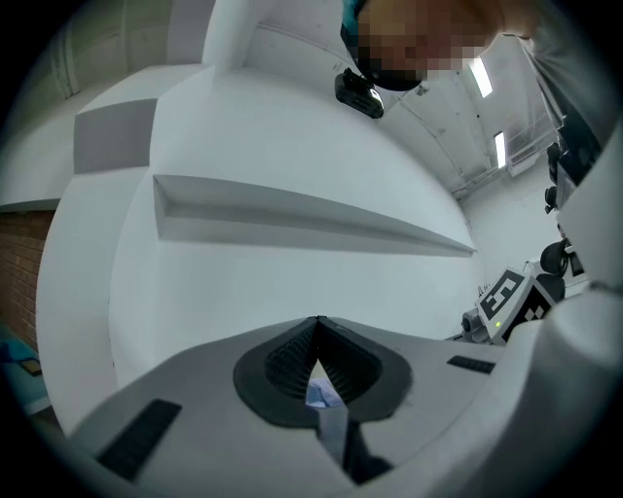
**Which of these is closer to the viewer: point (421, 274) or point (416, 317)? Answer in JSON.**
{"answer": "point (416, 317)"}

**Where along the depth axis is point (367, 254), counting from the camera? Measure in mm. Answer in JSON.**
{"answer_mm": 743}

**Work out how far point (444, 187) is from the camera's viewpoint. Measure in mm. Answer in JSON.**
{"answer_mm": 1996}

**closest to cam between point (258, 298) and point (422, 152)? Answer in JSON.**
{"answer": "point (258, 298)"}

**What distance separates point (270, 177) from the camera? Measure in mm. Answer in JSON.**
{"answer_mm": 447}

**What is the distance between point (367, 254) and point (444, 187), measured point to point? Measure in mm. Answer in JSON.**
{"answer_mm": 2646}

